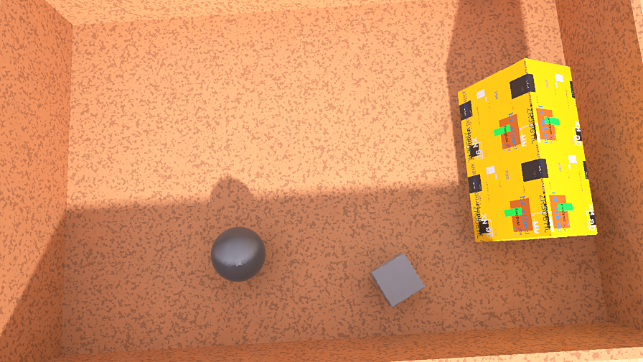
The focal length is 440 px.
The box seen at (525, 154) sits 16.0 inches from the camera.
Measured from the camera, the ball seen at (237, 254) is 17.1 inches away.
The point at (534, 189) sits 15.6 inches from the camera.
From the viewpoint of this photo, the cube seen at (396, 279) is 17.5 inches away.
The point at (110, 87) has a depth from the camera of 20.7 inches.
